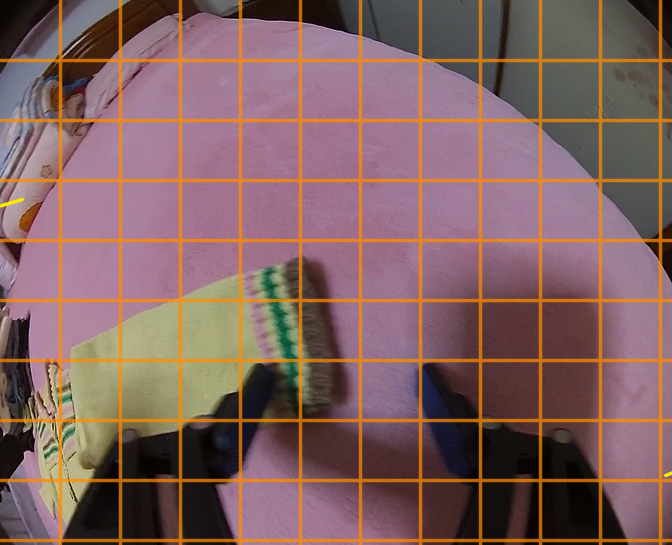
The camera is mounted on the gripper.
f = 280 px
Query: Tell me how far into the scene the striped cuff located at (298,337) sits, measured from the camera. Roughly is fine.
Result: around 10 centimetres
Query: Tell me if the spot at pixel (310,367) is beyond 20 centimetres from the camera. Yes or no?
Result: no
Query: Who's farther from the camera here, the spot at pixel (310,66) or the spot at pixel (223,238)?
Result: the spot at pixel (310,66)
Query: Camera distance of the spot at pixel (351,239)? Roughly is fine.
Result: around 12 centimetres
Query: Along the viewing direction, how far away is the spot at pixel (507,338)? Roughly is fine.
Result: around 9 centimetres
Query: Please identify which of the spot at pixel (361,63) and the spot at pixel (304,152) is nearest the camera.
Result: the spot at pixel (304,152)
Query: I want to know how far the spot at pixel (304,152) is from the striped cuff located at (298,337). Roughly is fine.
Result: around 10 centimetres
